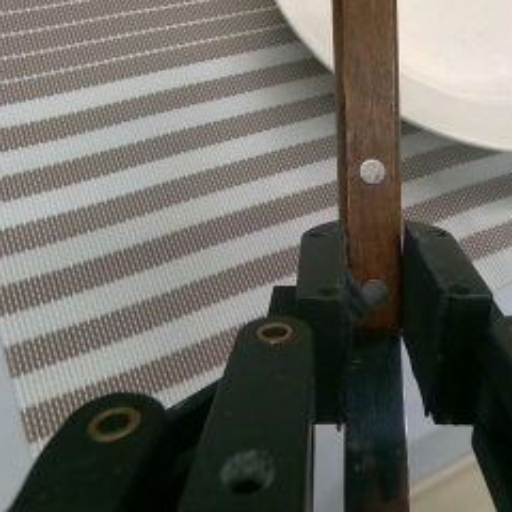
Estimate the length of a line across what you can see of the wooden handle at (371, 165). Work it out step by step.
Actual span ≈ 1.3 cm
Opposite edges: (337, 167), (397, 165)
Span in the image = √((397 − 337)² + (167 − 165)²) = 60 px
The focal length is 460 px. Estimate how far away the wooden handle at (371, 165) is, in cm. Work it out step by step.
Distance from the camera = focal length × actual span ÷ span in the image = 460 × 1.3 ÷ 60 = 10.0 cm
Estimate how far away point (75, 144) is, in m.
0.191
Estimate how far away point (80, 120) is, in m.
0.196
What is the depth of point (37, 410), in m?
0.156
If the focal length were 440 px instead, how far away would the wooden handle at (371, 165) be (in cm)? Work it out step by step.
Distance from the camera = focal length × actual span ÷ span in the image = 440 × 1.3 ÷ 60 = 9.5 cm
